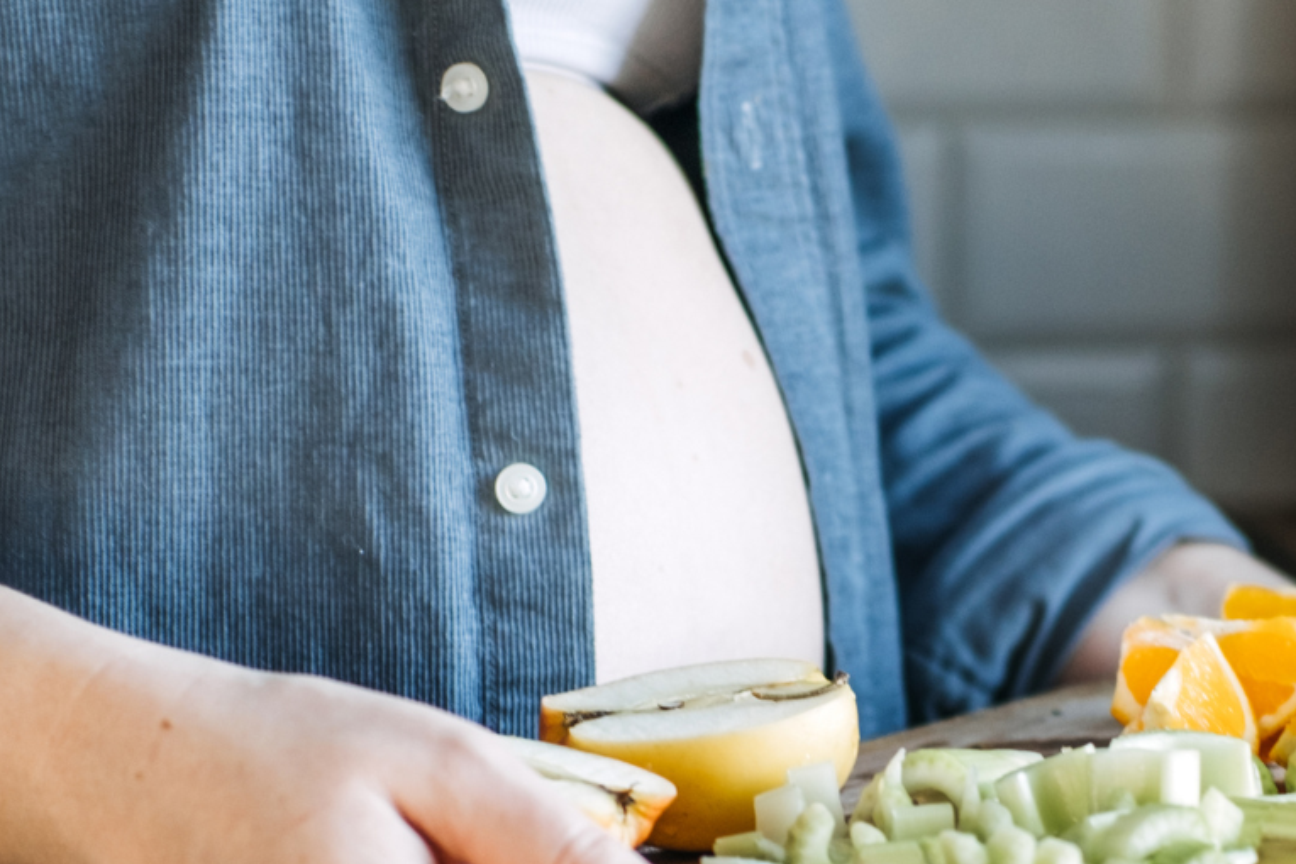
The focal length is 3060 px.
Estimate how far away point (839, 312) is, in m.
0.95
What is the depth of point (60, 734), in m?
0.69
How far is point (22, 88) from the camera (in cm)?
78.8
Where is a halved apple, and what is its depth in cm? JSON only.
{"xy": [714, 734], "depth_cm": 76.0}
